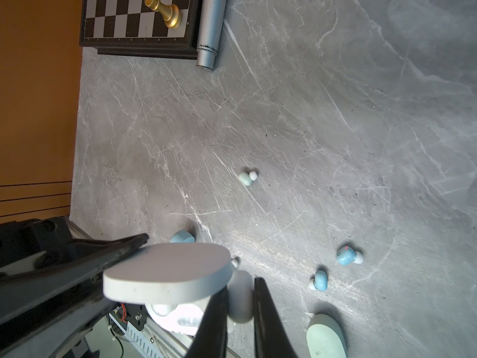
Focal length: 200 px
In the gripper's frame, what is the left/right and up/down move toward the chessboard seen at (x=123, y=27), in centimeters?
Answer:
Left by 20.4 centimeters; up by 14.3 centimeters
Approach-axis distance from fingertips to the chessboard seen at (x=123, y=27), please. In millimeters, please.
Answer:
368 millimeters
